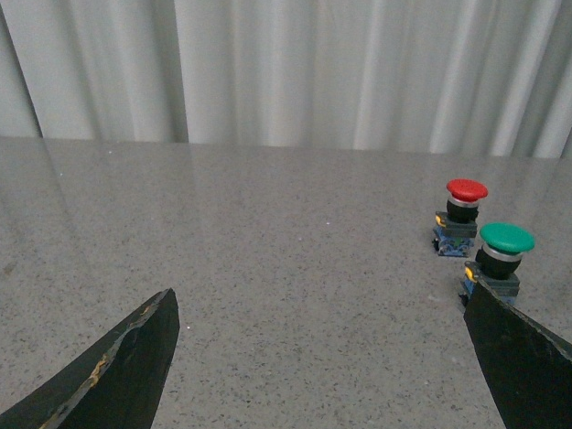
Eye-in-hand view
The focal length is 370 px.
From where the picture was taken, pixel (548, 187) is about 551 mm away.
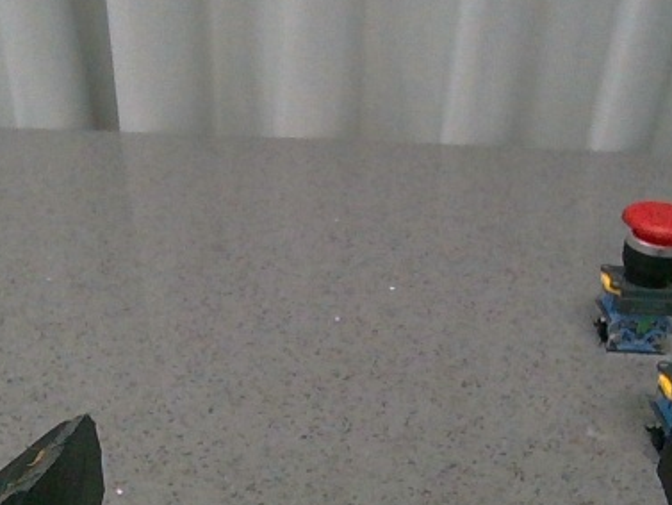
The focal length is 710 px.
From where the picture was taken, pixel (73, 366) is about 360 mm away.
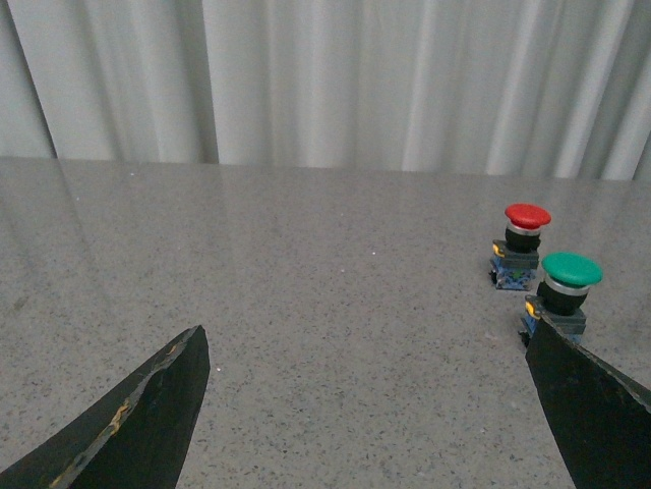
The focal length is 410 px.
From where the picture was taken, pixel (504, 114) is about 636 mm away.
